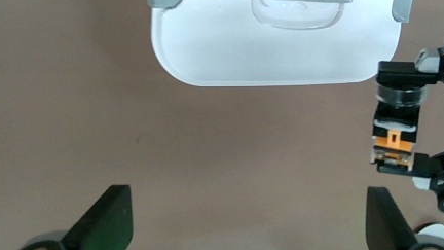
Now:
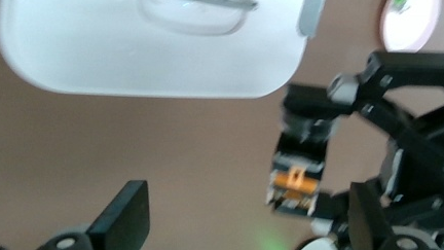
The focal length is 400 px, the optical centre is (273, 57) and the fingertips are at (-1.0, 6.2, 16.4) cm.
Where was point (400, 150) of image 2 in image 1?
out of view
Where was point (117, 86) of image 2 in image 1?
[241, 78]
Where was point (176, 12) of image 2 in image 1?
[282, 12]
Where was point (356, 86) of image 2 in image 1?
[438, 58]
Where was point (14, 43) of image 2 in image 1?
[163, 50]
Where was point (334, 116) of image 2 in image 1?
[422, 85]
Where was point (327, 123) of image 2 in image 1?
[416, 92]
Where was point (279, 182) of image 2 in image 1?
[380, 145]
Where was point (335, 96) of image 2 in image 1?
[421, 67]
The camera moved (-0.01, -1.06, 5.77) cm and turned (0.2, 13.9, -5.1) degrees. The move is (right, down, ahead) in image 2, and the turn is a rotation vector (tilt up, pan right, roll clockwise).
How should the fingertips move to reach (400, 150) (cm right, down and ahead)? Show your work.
Same point in image 1: out of view, so can't triangulate
Depth ≈ 23.7 cm
Right of the camera = (x - centre x) * depth / focal length = (400 - 273) * 23.7 / 400 = 7.5 cm
Down from the camera = (y - centre y) * depth / focal length = (150 - 57) * 23.7 / 400 = 5.5 cm
From the fingertips = (right, down, depth) - fingertips = (7.5, 5.5, 23.7) - (-1.0, 6.2, 16.4) = (8.5, -0.7, 7.3) cm
Would the fingertips close on that exact spot? no
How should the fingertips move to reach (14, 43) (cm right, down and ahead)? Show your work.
Same point in image 1: (163, 50)
Lens distortion: small, but the parallax is too slight for a reliable depth
Depth ≈ 32.0 cm
Right of the camera ≈ -21.0 cm
Down from the camera ≈ -1.2 cm
From the fingertips = (right, down, depth) - fingertips = (-21.0, -1.2, 32.0) - (-1.0, 6.2, 16.4) = (-20.0, -7.4, 15.6) cm
Would the fingertips close on that exact spot? no
